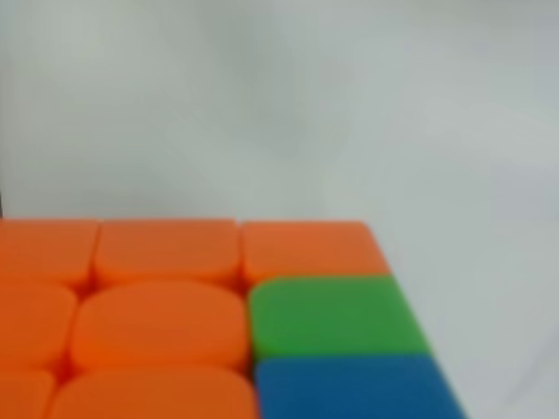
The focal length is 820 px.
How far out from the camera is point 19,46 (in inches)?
27.32

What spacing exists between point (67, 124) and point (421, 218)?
1.184 feet

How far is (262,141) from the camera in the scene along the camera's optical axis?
464 mm

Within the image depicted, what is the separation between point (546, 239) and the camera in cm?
33.6

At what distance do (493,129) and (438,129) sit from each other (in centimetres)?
2.8

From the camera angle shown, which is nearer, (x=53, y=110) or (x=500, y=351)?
(x=500, y=351)

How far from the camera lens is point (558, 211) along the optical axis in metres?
0.33

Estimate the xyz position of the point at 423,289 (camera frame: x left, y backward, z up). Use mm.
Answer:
(-68, -390, -38)

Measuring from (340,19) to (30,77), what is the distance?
0.37 meters

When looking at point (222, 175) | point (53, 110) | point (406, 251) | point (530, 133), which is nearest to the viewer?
point (530, 133)

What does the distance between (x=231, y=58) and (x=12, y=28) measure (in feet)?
1.01

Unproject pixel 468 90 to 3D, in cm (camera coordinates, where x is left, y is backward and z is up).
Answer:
(-7.8, -35.4, 4.9)

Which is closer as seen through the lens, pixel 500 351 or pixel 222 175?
pixel 500 351

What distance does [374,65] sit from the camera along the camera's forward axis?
39.2cm

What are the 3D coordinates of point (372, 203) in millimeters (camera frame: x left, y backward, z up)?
(-46, -407, 3)

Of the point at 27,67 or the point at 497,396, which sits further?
the point at 27,67

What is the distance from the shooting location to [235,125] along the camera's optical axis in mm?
481

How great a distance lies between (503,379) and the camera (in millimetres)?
363

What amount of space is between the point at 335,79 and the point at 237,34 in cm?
8.1

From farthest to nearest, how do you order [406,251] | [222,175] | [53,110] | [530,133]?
[53,110], [222,175], [406,251], [530,133]

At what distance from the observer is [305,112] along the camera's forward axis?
433 mm

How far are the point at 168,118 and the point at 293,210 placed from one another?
129 mm

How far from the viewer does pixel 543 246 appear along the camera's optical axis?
338 mm
